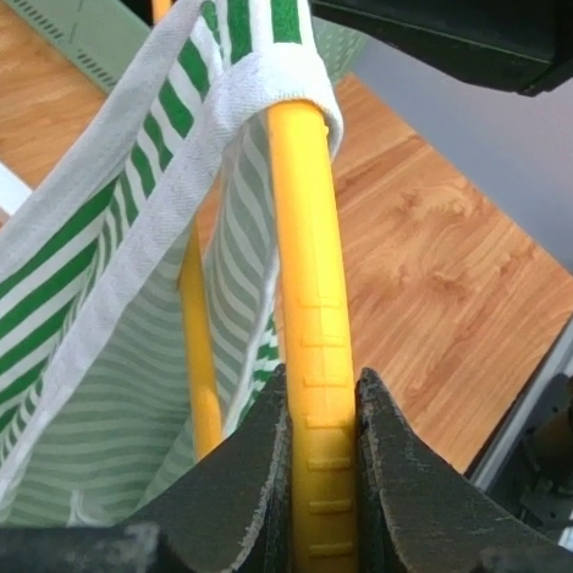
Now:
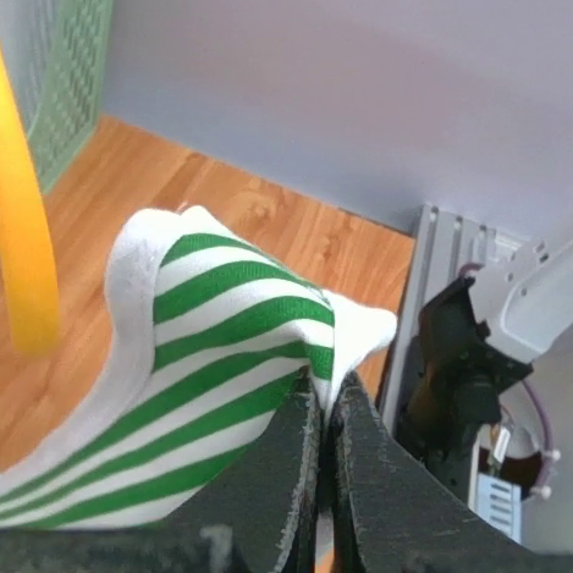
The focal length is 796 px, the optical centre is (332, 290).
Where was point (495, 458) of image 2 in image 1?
out of view
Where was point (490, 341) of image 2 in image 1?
out of view
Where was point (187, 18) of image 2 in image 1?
hidden
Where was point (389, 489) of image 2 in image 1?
on the gripper
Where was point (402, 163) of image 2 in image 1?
out of view
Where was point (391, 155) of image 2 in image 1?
out of view
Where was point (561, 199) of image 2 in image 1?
out of view
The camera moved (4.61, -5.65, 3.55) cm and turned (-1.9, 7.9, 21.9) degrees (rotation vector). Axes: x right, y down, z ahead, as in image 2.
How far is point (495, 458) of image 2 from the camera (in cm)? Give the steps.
Same point in image 1: out of view, so can't triangulate
Depth by eye ≈ 68.4 cm
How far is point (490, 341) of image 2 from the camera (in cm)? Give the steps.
Same point in image 1: out of view, so can't triangulate
Depth by eye ≈ 56.9 cm
